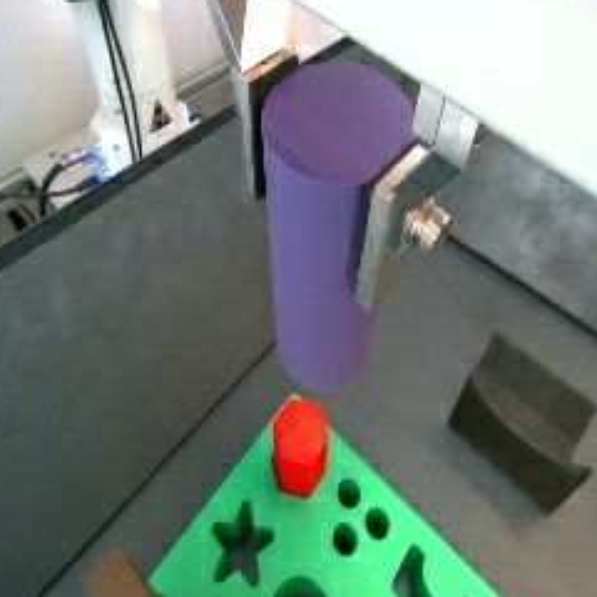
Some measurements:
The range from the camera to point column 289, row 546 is 33.6 cm.
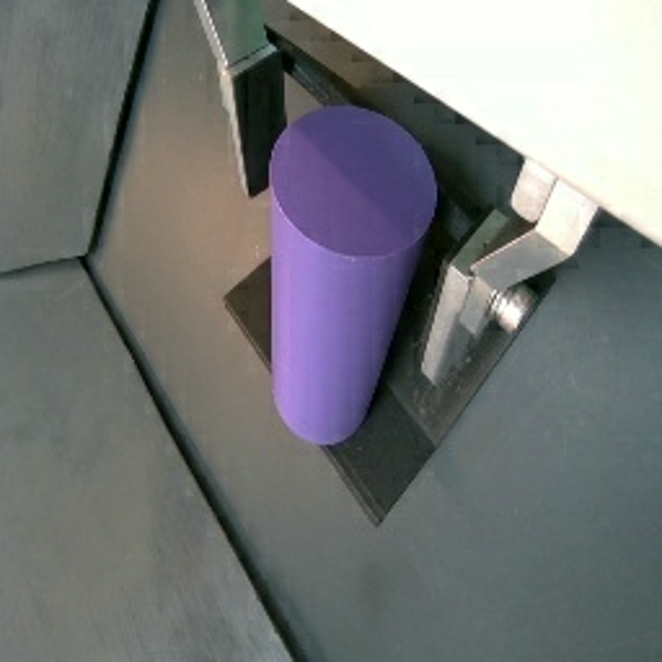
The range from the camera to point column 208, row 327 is 28.4 cm.
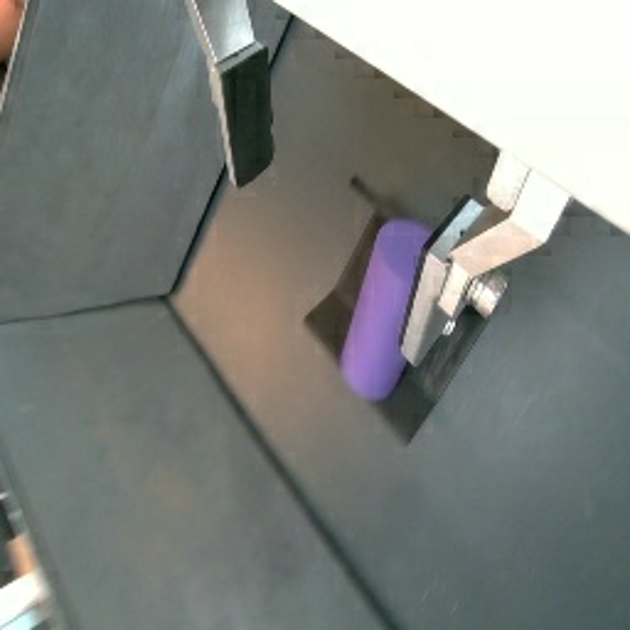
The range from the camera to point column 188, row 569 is 35.2 cm.
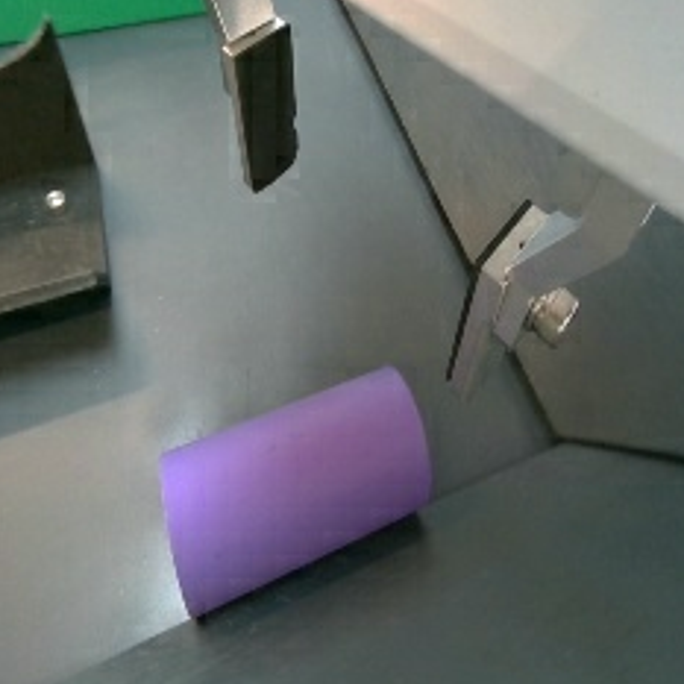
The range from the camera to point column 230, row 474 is 16.7 cm.
